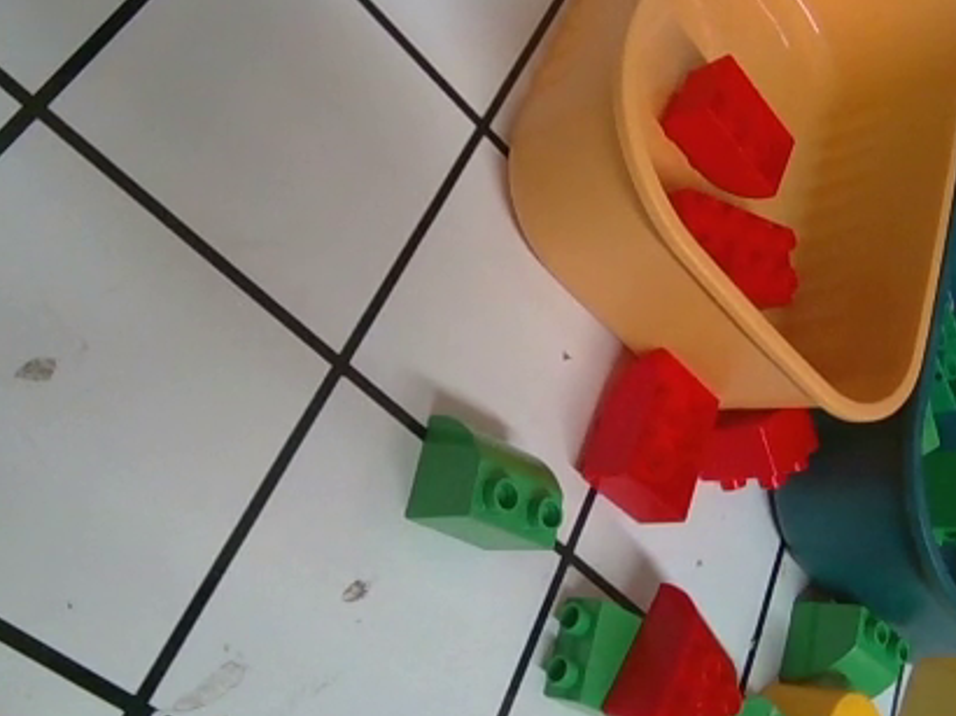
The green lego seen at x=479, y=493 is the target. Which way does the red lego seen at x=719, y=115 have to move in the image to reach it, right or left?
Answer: left
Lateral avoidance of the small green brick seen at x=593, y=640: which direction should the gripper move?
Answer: left
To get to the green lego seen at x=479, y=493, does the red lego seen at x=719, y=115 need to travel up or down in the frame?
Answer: down
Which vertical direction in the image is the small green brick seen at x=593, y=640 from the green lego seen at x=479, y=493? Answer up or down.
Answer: down
